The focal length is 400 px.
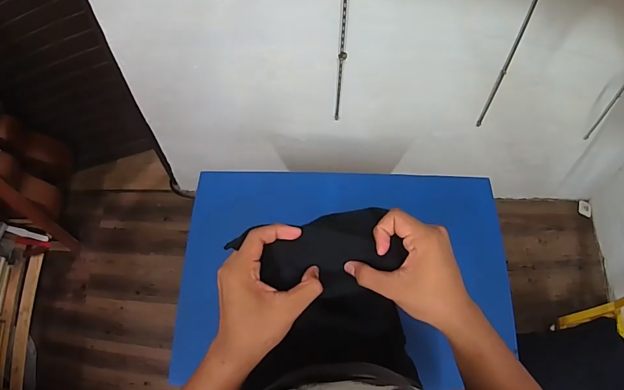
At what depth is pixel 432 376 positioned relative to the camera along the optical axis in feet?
2.31

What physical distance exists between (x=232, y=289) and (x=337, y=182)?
1.816ft

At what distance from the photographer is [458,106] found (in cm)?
124.2

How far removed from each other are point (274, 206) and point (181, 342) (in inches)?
13.69

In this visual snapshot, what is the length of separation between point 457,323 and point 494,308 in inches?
17.45

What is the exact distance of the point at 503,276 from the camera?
78.7 cm

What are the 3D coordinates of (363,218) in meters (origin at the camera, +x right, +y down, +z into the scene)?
(0.059, 0.027, 0.459)

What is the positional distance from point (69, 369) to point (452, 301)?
166.6 cm

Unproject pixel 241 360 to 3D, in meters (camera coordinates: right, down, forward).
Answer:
(-0.071, 0.167, 0.375)

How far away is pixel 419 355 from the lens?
0.70 meters

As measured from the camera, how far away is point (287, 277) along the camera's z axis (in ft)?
1.36

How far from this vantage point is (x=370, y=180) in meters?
0.91

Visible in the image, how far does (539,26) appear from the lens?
0.91 meters

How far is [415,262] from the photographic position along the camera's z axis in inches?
15.07

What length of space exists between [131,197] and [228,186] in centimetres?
120.6

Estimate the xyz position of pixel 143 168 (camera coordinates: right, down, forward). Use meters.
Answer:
(-0.876, -0.142, 1.949)

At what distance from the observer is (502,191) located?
5.558 ft
